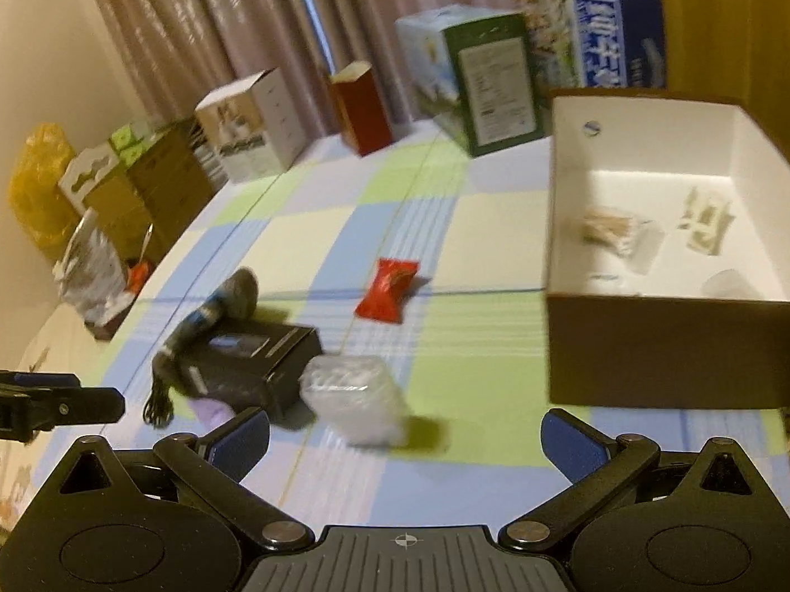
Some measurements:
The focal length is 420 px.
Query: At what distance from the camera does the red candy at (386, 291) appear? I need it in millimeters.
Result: The depth is 394 millimeters.
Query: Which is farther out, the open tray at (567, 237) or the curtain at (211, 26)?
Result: The curtain is the more distant one.
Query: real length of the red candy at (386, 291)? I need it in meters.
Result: Roughly 0.065 meters at its longest.
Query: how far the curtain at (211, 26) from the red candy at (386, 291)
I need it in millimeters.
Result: It comes to 1603 millimeters.
